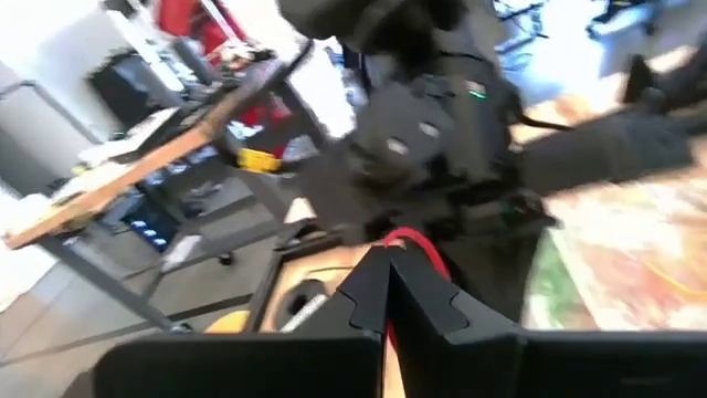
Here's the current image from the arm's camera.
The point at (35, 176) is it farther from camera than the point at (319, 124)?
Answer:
Yes.
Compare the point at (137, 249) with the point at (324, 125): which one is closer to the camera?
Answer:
The point at (324, 125).
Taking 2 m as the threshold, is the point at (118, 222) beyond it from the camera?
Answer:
Yes.
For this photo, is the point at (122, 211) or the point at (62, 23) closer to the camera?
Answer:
The point at (122, 211).
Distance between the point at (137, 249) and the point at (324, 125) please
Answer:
Approximately 2.67 m.
